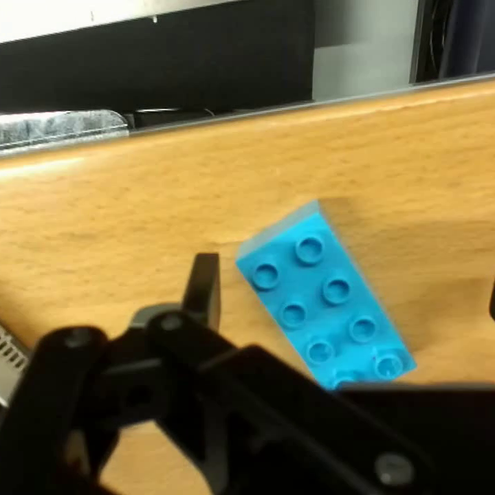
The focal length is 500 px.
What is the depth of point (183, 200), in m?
0.183
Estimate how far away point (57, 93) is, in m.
0.306
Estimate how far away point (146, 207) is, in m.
0.184
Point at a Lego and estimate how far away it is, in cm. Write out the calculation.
Pixel: (324, 303)
Opposite edges: (284, 333), (366, 282)
Size in the image = sqrt((366 - 284)^2 + (333 - 282)^2) = 97 px
Physical size ≈ 3.4 cm
Depth = focal length * physical size / size in the image = 500 * 3.4 / 97 = 17.5 cm
